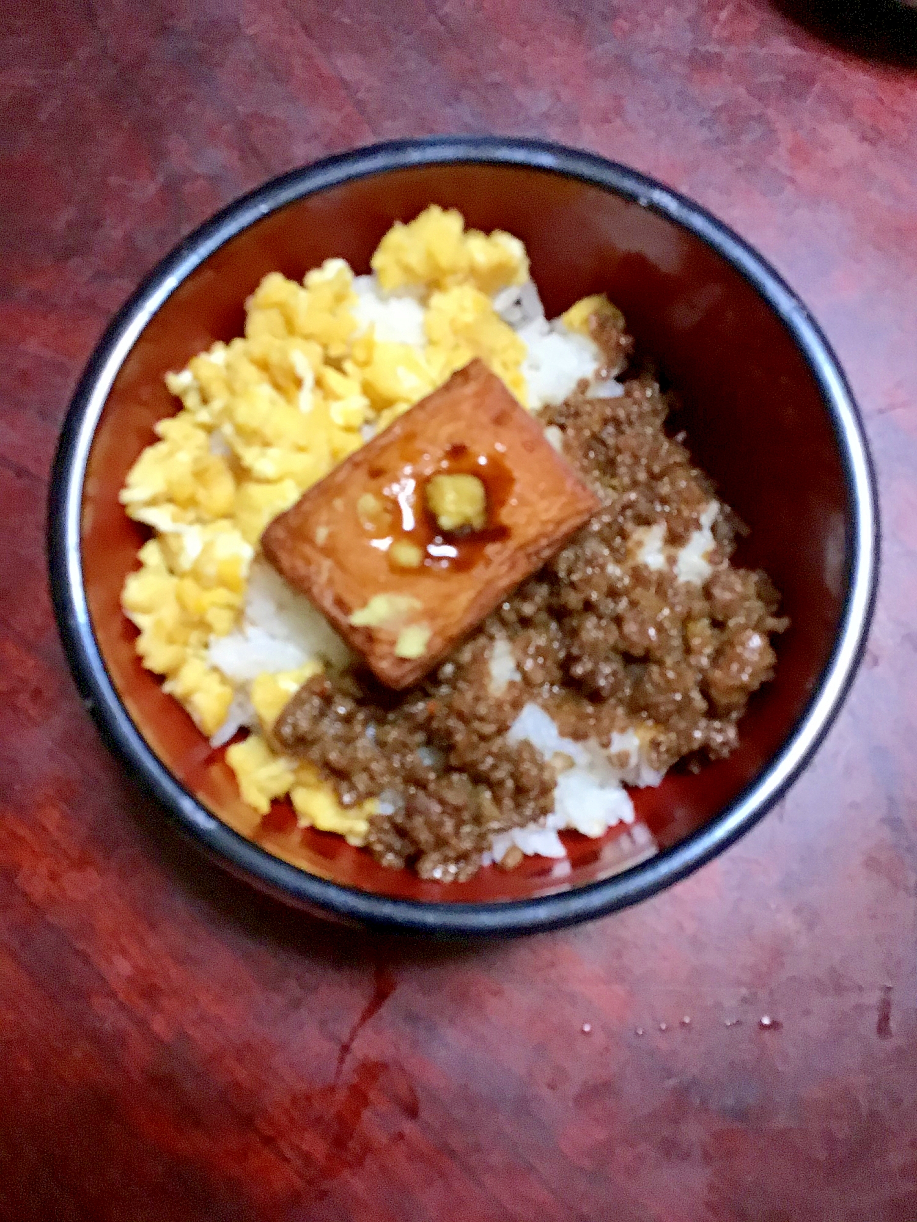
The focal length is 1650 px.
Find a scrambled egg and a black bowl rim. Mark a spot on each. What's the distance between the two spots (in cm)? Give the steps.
Scrambled egg: at (287, 450), depth ≈ 30.8 cm
Black bowl rim: at (390, 905), depth ≈ 27.5 cm
Offset across the image ≈ 8.2 cm
Depth offset = 30.8 − 27.5 = 3.3 cm
Total distance = √(offset across the image² + depth offset²) = √(8.2² + 3.3²) = 8.8 cm
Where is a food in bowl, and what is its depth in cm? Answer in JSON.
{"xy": [513, 672], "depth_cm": 31.5}
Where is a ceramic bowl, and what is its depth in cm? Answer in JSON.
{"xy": [727, 419], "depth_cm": 31.5}
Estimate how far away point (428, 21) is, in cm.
34.3
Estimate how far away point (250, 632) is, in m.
0.312
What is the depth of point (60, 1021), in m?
0.317
